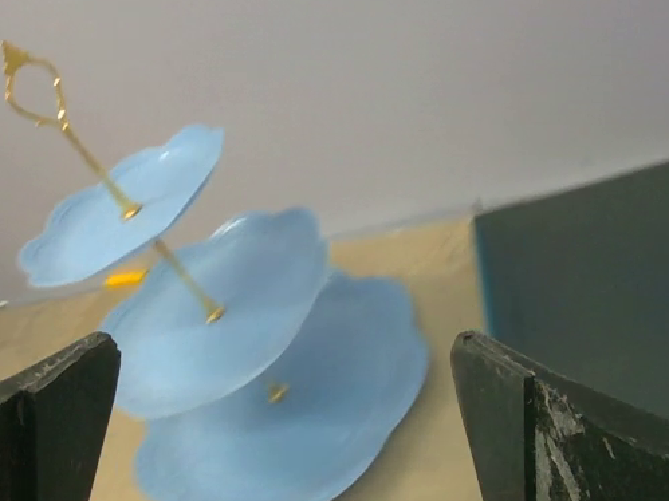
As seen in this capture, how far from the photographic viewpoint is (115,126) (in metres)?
0.619

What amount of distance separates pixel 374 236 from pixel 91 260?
1.053 feet

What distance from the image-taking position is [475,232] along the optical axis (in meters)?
0.465

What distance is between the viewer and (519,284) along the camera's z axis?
0.404 metres

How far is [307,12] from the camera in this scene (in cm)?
49.8

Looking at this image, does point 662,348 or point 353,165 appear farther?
point 353,165

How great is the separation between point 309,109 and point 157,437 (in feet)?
1.080

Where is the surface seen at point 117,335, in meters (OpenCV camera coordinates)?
(-0.171, 0.067, 0.443)

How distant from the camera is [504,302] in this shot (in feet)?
1.306

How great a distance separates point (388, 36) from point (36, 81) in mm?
372

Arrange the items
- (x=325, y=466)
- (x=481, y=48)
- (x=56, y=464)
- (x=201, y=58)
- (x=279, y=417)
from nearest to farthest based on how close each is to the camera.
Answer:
(x=56, y=464), (x=325, y=466), (x=279, y=417), (x=481, y=48), (x=201, y=58)

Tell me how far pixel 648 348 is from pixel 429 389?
0.146 metres

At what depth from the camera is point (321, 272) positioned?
38.0 cm

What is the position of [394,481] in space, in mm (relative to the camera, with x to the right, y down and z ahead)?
(39, 151, 376)

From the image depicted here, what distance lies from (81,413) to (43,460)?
1.8cm

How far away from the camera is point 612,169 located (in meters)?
0.534

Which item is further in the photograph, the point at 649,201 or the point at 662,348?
the point at 649,201

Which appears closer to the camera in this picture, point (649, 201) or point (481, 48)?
point (649, 201)

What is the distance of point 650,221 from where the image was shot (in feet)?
1.303

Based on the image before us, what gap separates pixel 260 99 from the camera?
0.561m

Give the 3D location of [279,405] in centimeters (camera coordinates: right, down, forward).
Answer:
(-4.5, 12.6, 46.6)

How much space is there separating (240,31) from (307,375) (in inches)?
12.06

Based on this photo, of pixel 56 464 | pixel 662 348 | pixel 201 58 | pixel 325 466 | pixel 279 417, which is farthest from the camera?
pixel 201 58
